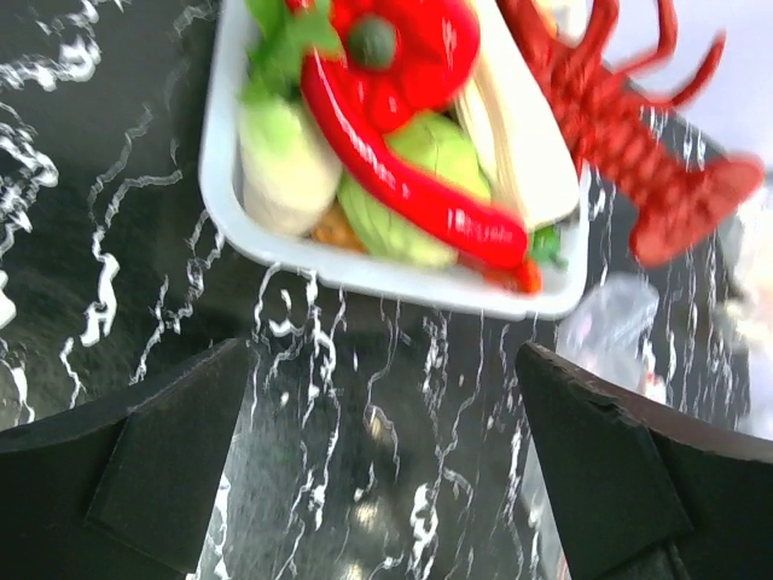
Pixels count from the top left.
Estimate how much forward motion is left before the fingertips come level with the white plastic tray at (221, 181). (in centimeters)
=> 9.2 cm
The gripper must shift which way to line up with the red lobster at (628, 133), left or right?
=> Right
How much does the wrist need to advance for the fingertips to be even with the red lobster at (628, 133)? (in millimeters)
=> 189 mm
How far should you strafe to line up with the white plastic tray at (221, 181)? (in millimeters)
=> Left: 73 mm
